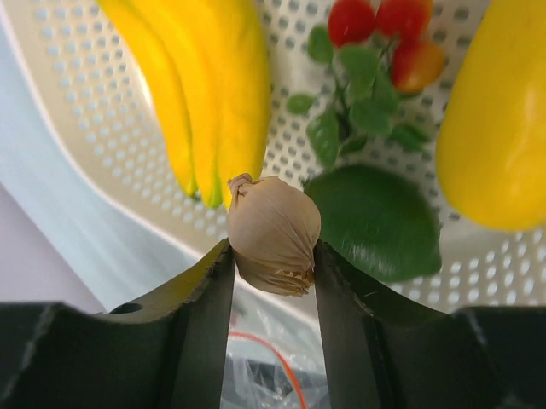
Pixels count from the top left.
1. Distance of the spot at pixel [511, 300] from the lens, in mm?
Roughly 162 mm.
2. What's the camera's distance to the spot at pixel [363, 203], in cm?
Estimated at 18.0 cm.
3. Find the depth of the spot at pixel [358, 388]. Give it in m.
Close to 0.070 m.
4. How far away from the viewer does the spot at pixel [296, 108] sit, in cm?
Approximately 19.9 cm.
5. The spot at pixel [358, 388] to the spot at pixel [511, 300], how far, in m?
0.137 m
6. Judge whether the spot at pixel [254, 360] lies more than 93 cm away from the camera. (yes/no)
No
